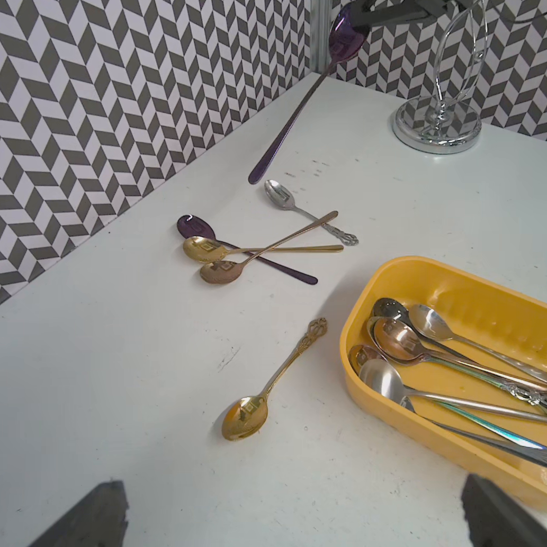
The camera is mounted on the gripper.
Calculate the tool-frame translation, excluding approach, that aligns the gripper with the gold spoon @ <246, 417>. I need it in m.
You'd move 0.020 m left and 0.173 m down.

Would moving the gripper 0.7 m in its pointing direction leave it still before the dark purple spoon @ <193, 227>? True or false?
False

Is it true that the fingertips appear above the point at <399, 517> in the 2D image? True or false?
True.

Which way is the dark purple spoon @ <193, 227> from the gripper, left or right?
Pretty sure it's left.

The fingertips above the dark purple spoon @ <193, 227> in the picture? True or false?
False.

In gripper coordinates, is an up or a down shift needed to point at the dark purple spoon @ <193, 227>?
The gripper should go down.

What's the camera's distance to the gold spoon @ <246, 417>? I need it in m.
It's roughly 0.340 m from the lens.

